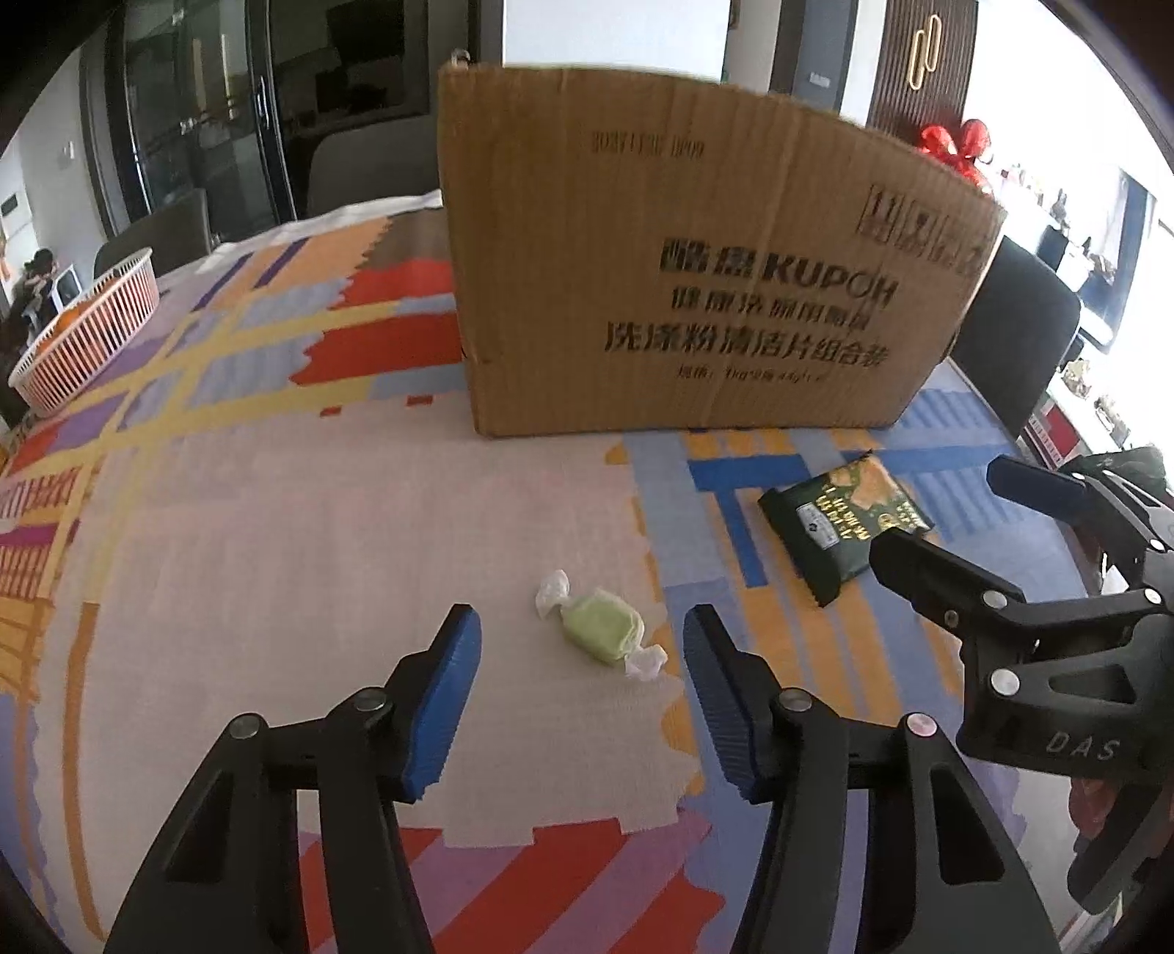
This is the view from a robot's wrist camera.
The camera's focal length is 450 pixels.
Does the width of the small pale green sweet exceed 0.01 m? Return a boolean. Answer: True
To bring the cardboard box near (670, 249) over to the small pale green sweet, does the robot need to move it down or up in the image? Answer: down
